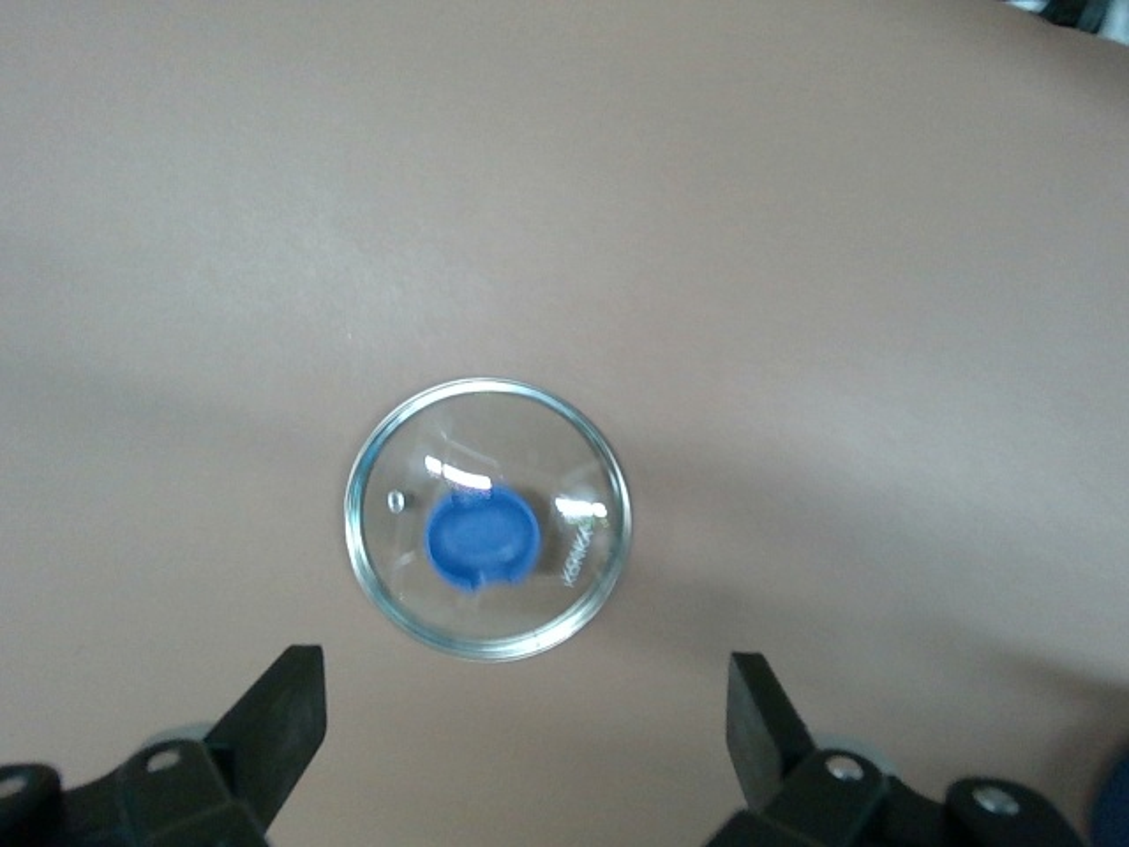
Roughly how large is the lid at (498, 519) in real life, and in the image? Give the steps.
Real span ≈ 17.2 cm
Endpoints: (346, 519), (628, 519)
Span in the image = 628 - 346 = 282 px
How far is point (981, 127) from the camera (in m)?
0.41
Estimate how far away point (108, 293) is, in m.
0.40
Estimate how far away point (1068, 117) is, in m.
0.41
